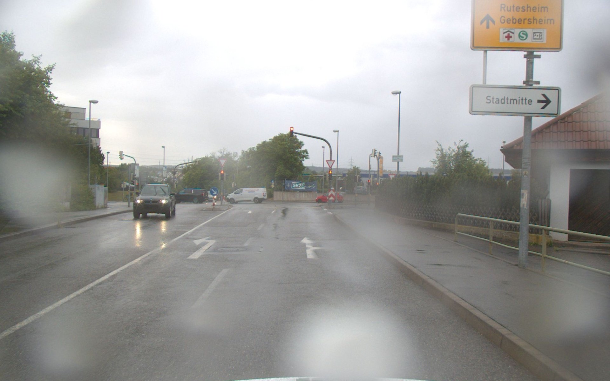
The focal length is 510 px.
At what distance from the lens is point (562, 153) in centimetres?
1549

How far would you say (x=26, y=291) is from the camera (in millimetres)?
7498

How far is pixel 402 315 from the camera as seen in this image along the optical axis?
6216 mm

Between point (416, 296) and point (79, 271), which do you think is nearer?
point (416, 296)

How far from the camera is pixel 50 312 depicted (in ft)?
20.3

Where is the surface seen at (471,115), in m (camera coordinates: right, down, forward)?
(2.87, -1.22, 9.12)

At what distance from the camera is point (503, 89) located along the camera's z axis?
8.99 meters

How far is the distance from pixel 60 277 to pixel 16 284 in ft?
2.45

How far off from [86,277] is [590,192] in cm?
1419

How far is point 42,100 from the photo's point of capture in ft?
96.0

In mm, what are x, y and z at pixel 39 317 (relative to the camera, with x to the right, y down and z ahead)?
(-3152, 1448, 5976)

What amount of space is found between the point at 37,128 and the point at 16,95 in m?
2.34

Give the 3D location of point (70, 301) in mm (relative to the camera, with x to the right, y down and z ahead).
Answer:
(-3217, 1467, 6894)

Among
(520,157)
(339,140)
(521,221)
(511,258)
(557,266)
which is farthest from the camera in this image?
(339,140)

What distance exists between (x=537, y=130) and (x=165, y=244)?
11.6m

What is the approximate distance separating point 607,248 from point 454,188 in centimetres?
472

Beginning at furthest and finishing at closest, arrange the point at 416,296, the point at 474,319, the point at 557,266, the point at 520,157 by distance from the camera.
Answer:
1. the point at 520,157
2. the point at 557,266
3. the point at 416,296
4. the point at 474,319

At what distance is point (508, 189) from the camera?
48.6 ft

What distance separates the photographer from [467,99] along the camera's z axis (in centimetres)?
907

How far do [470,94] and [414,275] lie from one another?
3.18 m

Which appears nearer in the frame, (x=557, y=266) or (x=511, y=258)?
(x=557, y=266)

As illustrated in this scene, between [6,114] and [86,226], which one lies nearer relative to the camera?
[86,226]

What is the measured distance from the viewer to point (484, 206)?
15974 mm
